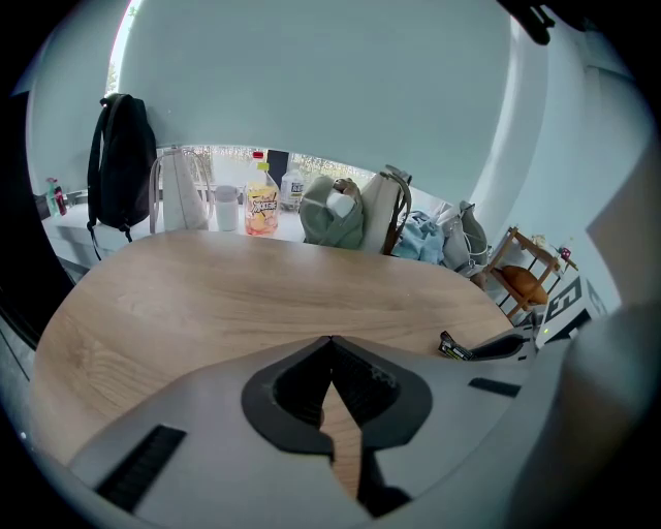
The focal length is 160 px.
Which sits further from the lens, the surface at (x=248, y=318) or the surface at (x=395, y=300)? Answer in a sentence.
Comparing the surface at (x=395, y=300) with the surface at (x=248, y=318), the object at greater depth is the surface at (x=395, y=300).
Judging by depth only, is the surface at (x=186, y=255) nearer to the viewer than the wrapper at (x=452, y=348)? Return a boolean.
False
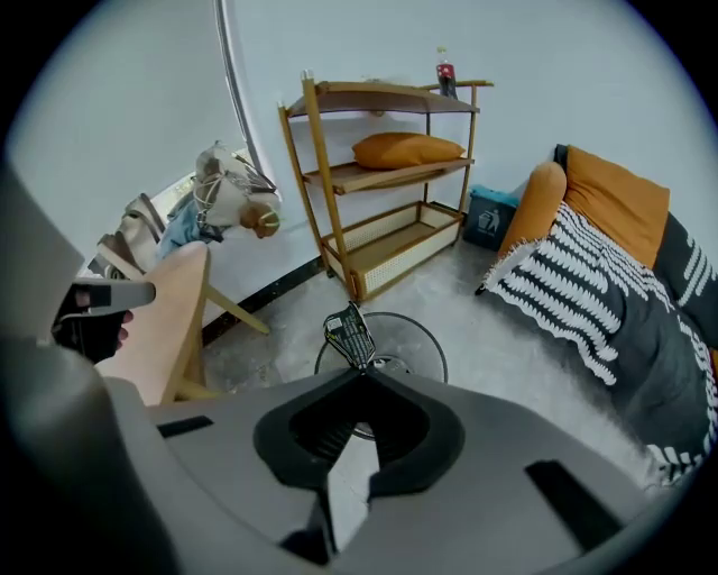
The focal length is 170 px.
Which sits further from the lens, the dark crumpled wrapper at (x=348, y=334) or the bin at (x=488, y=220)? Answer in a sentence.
Comparing the bin at (x=488, y=220) with the dark crumpled wrapper at (x=348, y=334), the object at greater depth is the bin.
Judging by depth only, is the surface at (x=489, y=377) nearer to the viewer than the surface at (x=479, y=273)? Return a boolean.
True
